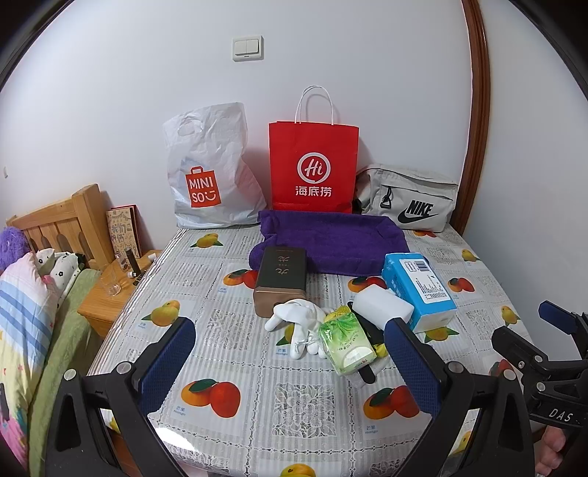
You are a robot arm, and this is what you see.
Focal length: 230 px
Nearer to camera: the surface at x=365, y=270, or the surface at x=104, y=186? The surface at x=365, y=270
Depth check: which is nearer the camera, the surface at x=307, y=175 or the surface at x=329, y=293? The surface at x=329, y=293
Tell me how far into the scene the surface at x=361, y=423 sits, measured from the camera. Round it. 9 in
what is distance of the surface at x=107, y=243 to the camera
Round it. 28 in
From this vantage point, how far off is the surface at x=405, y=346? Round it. 3 in
